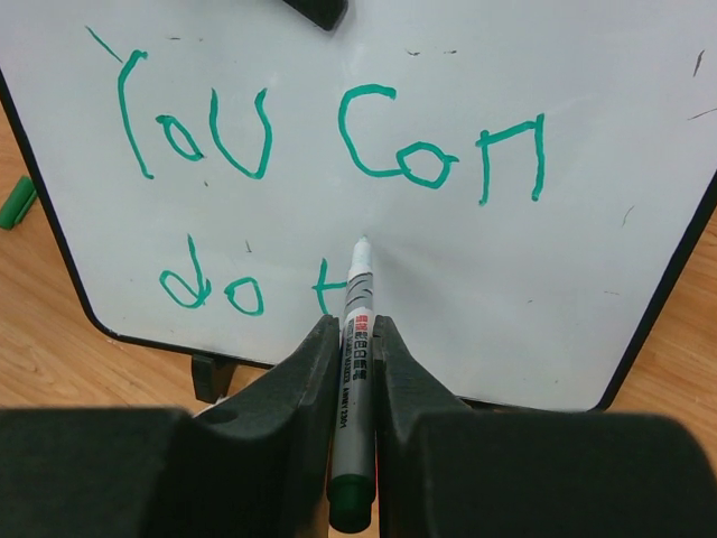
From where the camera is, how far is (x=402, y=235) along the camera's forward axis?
0.694 feet

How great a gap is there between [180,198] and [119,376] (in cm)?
14.9

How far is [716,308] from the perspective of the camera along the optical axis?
0.969 feet

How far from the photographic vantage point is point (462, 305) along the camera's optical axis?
0.742ft

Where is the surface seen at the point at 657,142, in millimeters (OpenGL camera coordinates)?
(106, 45, -166)

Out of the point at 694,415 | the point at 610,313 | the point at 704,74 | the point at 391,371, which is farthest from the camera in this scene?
the point at 694,415

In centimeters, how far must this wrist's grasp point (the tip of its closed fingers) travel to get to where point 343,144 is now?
8.2

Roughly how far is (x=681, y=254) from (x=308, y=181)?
15.6 centimetres

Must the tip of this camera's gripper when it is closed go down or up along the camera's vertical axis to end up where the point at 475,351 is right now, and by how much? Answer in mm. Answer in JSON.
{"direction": "down", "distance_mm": 23}

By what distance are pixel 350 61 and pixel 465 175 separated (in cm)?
6.1

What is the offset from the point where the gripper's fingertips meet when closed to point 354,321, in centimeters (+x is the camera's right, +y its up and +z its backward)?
(-0.1, 0.3, 0.1)

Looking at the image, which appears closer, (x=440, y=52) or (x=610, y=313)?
(x=440, y=52)

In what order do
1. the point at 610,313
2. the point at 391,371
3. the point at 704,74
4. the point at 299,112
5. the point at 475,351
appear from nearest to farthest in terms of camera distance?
1. the point at 391,371
2. the point at 704,74
3. the point at 299,112
4. the point at 610,313
5. the point at 475,351

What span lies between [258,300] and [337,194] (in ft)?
0.26

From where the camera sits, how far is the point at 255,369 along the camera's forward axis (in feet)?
1.00

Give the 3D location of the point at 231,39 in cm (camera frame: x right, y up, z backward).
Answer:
(-4.7, 8.6, -18.1)

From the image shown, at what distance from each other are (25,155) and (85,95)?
51 mm

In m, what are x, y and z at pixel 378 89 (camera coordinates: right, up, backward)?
(0.007, 0.067, -0.178)

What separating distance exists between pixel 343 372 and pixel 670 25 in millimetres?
147

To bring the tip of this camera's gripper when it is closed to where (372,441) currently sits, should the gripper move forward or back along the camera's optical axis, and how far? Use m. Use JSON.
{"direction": "back", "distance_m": 0.048}

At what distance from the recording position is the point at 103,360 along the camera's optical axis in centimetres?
31.7

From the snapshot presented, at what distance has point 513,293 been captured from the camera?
8.49 inches

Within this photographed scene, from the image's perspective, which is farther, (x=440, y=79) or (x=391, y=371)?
(x=440, y=79)

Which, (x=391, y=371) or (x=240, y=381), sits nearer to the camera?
(x=391, y=371)

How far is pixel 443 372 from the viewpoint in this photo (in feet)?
0.83

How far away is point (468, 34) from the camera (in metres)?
0.16

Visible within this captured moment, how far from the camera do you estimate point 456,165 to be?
0.616 ft
